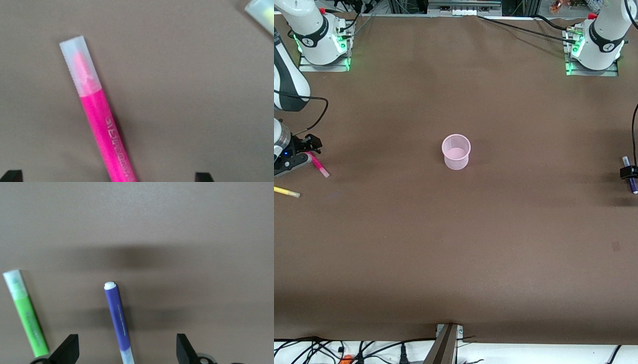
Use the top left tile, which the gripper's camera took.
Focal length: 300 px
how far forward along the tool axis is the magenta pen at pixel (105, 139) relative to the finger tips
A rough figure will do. Looks like 1 inch.
